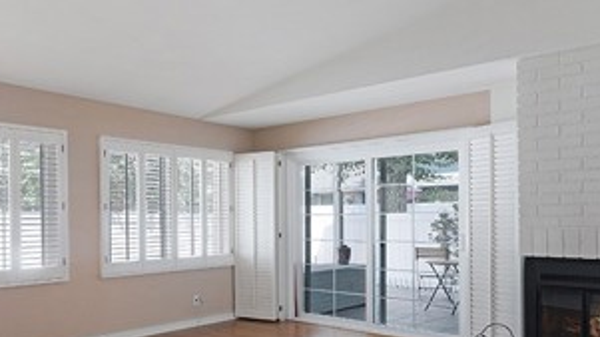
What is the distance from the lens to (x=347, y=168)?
5.87m

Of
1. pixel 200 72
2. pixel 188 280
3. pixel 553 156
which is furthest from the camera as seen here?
pixel 188 280

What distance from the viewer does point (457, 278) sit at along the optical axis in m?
5.15

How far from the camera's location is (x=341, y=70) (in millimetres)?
4713

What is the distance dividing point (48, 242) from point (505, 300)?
390cm

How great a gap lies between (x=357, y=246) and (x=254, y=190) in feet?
4.44

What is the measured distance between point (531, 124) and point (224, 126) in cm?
336

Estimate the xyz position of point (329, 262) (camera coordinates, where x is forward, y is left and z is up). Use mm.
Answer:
(5916, -304, -1064)

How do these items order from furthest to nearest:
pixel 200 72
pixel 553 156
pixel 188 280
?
1. pixel 188 280
2. pixel 200 72
3. pixel 553 156

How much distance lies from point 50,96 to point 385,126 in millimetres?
3200

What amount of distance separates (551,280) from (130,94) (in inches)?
147

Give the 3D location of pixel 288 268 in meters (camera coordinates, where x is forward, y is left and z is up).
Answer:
(6.04, 0.16, -1.16)

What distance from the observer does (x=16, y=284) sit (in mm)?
4044

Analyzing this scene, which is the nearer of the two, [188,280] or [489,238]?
[489,238]

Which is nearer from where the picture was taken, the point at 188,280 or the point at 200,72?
the point at 200,72

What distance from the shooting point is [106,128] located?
4899mm

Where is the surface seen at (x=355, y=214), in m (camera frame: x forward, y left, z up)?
(5.73, -0.56, -0.51)

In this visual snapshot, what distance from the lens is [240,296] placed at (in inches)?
239

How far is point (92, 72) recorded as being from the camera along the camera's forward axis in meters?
4.22

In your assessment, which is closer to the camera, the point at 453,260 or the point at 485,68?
the point at 485,68

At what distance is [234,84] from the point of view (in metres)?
5.01

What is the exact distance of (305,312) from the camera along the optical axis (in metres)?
6.07

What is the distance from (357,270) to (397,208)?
2.59 feet
